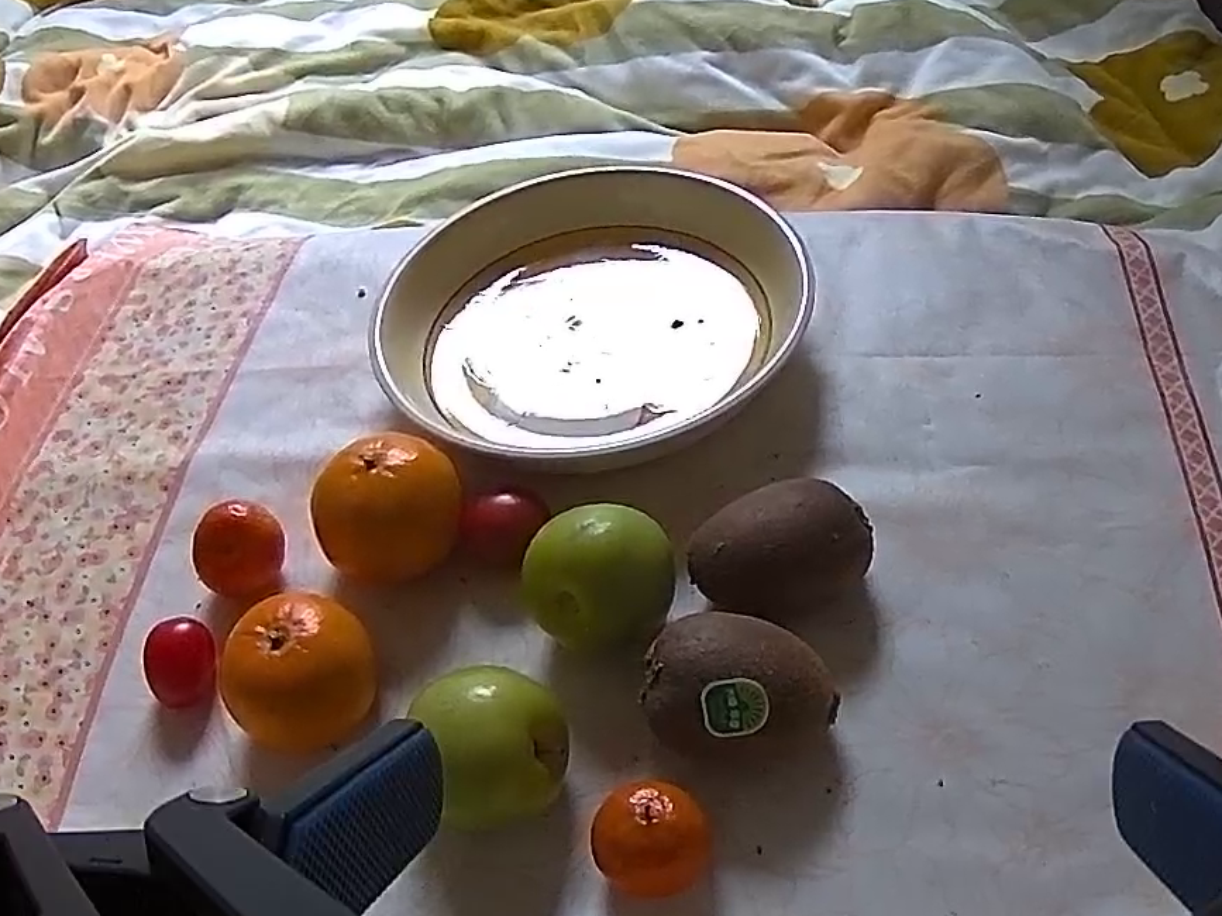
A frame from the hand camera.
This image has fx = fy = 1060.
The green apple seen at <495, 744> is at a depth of 31.0 cm.
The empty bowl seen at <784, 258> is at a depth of 47.5 cm.
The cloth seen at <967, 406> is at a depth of 45.0 cm.
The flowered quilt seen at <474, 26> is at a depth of 103.7 cm.
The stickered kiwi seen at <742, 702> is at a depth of 32.1 cm.
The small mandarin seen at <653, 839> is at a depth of 30.1 cm.
